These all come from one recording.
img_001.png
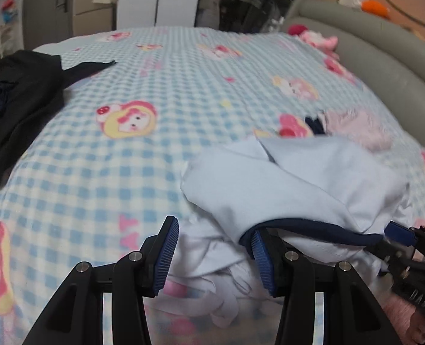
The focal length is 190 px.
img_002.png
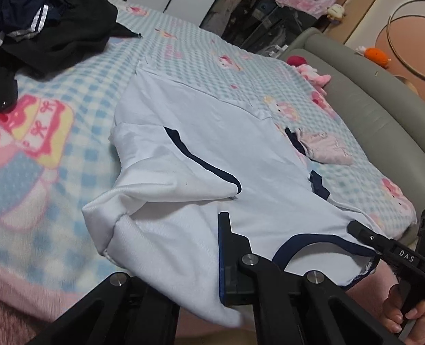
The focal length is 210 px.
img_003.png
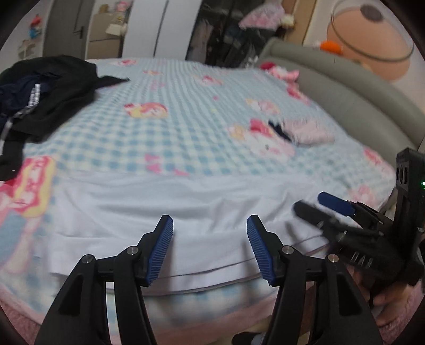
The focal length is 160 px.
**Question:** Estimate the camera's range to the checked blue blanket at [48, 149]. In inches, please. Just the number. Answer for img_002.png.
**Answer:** 6.5

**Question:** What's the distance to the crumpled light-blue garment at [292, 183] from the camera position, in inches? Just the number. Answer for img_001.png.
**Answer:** 4.9

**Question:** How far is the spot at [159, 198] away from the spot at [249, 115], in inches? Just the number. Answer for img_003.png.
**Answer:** 17.7

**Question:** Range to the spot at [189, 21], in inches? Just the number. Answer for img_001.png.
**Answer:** 53.3

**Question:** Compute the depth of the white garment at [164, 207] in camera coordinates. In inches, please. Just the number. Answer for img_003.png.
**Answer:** 5.9

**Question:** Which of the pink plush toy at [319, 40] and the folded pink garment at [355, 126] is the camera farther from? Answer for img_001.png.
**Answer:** pink plush toy

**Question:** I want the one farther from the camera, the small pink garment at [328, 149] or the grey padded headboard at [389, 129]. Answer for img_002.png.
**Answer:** grey padded headboard

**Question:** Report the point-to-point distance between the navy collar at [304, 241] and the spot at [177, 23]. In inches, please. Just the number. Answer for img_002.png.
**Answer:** 49.6

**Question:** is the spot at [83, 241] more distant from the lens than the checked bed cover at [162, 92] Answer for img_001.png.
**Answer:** no

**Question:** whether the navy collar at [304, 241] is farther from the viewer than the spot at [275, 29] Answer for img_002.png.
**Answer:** no

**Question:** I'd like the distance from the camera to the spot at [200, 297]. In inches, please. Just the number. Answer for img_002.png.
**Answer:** 2.7

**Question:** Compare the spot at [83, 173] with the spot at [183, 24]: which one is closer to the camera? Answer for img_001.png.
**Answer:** spot at [83, 173]

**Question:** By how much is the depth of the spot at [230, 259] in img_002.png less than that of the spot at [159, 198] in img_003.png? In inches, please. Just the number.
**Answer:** 2.8

